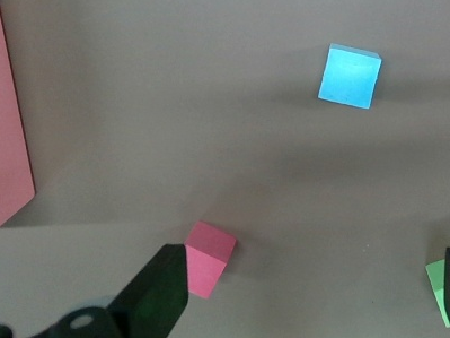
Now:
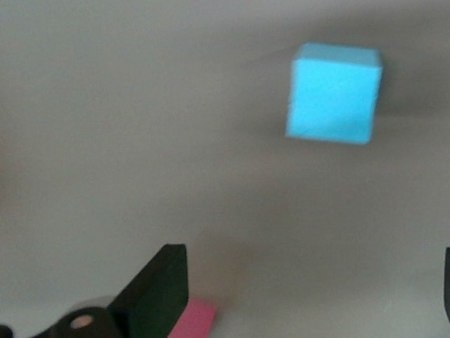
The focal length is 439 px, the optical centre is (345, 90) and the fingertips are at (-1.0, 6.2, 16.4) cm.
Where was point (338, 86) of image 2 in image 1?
[354, 68]
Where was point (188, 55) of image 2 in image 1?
[254, 42]
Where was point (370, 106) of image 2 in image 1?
[372, 85]
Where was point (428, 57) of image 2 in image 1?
[411, 61]
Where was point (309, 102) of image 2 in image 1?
[335, 76]
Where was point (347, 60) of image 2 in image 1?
[361, 53]
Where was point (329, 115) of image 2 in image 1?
[346, 87]
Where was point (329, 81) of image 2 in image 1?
[348, 64]
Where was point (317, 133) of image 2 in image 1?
[337, 98]
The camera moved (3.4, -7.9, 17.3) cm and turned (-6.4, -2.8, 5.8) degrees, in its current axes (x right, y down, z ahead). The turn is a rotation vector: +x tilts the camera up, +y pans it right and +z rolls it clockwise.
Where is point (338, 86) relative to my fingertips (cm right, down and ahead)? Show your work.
Same point in image 1: (354, 68)
Lens distortion: small
Without the rotation = (354, 68) rotated by (6.4, 2.8, -5.8) degrees = (371, 16)
Shift in y = 16 - 86 = -70 px
Pixels from centre = 16 - 90 = -74 px
Depth = (focal length * move down - pixels from centre * move ahead) / shift = (439 * (-7.9) - (-74) * 17.3) / (-70) = (-3468.1 - (-1280.2)) / (-70) = -2187.9 / (-70) = 31.3 cm
Right of the camera = (x - centre x) * depth / focal length = (338 - 345) * 31.3 / 439 = -0.5 cm
Down from the camera = (y - centre y) * depth / focal length = (86 - 90) * 31.3 / 439 = -0.3 cm
Offset = (right, down, depth) - fingertips = (-0.5, -0.3, 31.3) - (-1.0, 6.2, 16.4) = (0.5, -6.5, 14.9) cm
Would the fingertips close on that exact spot? no
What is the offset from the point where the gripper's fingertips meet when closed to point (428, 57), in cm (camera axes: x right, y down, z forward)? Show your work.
Same point in image 1: (411, 61)
Lens distortion: small
Without the rotation = (411, 61) rotated by (6.4, 2.8, -5.8) degrees = (428, 3)
Shift in y = 3 - 57 = -54 px
Pixels from centre = 3 - 90 = -87 px
Depth = (focal length * move down - pixels from centre * move ahead) / shift = (439 * (-7.9) - (-87) * 17.3) / (-54) = (-3468.1 - (-1505.1)) / (-54) = -1963 / (-54) = 36.4 cm
Right of the camera = (x - centre x) * depth / focal length = (428 - 345) * 36.4 / 439 = 6.9 cm
Down from the camera = (y - centre y) * depth / focal length = (57 - 90) * 36.4 / 439 = -2.7 cm
Offset = (right, down, depth) - fingertips = (6.9, -2.7, 36.4) - (-1.0, 6.2, 16.4) = (7.9, -8.9, 20.0) cm
Would the fingertips close on that exact spot? no
